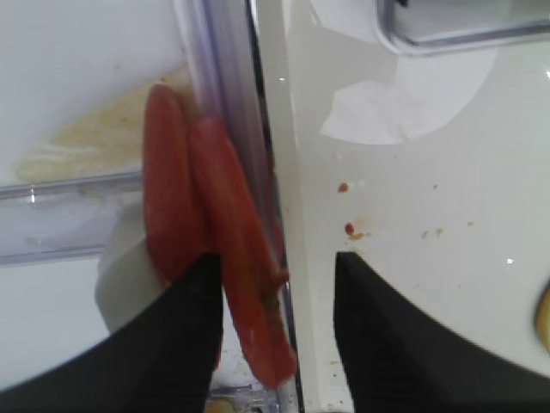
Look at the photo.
> my fingertips and the thin red tomato slices at (x=242, y=249), less than 0.03 m apart? Yes or no?
Yes
